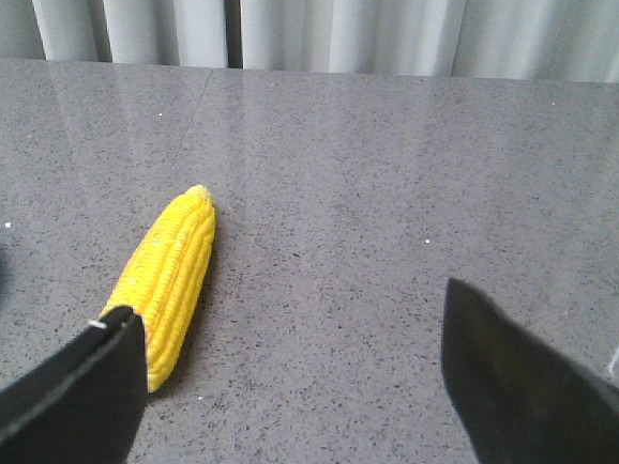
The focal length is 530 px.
Query: sideways offset the corn at pixel (160, 281) vs gripper
A rough figure will do.
Result: 8 centimeters left
Query: Along the gripper's pointing direction, how far is the fingertip plane from the corn at pixel (160, 281)? A rough figure will do.
Result: 18 centimeters
